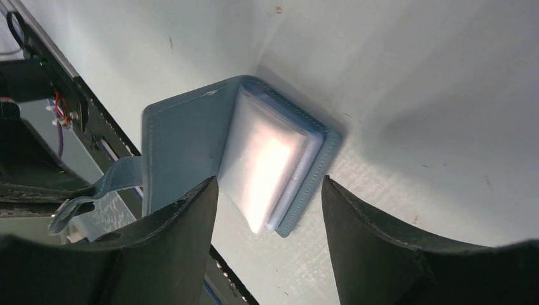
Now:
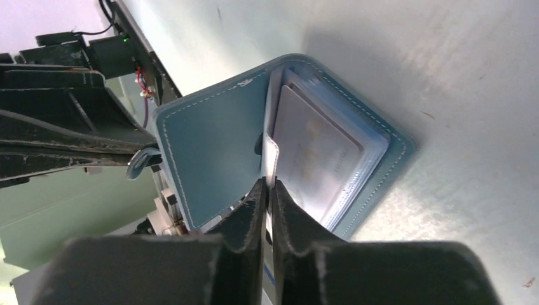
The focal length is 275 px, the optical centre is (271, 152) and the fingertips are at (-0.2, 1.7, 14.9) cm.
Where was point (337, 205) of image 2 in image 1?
[284, 199]
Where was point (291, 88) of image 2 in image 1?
[246, 101]
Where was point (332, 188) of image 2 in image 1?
[282, 179]
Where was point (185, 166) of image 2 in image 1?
[160, 160]
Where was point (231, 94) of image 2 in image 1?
[200, 101]
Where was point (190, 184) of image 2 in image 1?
[161, 177]
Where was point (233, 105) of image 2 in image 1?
[201, 109]
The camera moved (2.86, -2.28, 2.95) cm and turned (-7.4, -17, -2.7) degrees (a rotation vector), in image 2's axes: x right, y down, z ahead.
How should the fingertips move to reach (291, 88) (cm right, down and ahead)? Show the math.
Match in image 1: (246, 101)
Lens distortion: small
Corrected for the turn = (246, 101) rotated by (7.4, 17, 2.7) degrees = (333, 62)
Disparity in x = 333 - 291 = 42 px
Pixels from centre = 333 - 271 = 62 px
Depth = (focal length * move right - pixels from centre * move ahead) / disparity = (275 * 2.86 - 62 * 2.95) / 42 = (786.5 - 182.9) / 42 = 603.6 / 42 = 14.4 cm
Right of the camera = (x - centre x) * depth / focal length = (291 - 271) * 14.4 / 275 = 1.0 cm
Down from the camera = (y - centre y) * depth / focal length = (88 - 152) * 14.4 / 275 = -3.4 cm
Offset = (right, down, depth) - fingertips = (1.0, -3.4, 14.4) - (-0.2, 1.7, 14.9) = (1.2, -5.1, -0.5) cm
Between the fingers? no
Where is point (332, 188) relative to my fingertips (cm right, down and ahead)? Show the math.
Match in image 1: (282, 179)
Lens distortion: small
Corrected for the turn = (282, 179) rotated by (7.4, 17, 2.7) degrees = (367, 146)
Disparity in y = 146 - 188 = -42 px
Pixels from centre = 146 - 152 = -6 px
Depth = (focal length * move down - pixels from centre * move ahead) / disparity = (275 * (-2.28) - (-6) * 2.95) / (-42) = (-627 - (-17.7)) / (-42) = -609.3 / (-42) = 14.5 cm
Right of the camera = (x - centre x) * depth / focal length = (332 - 271) * 14.5 / 275 = 3.2 cm
Down from the camera = (y - centre y) * depth / focal length = (188 - 152) * 14.5 / 275 = 1.9 cm
Offset = (right, down, depth) - fingertips = (3.2, 1.9, 14.5) - (-0.2, 1.7, 14.9) = (3.4, 0.2, -0.4) cm
Between the fingers? maybe
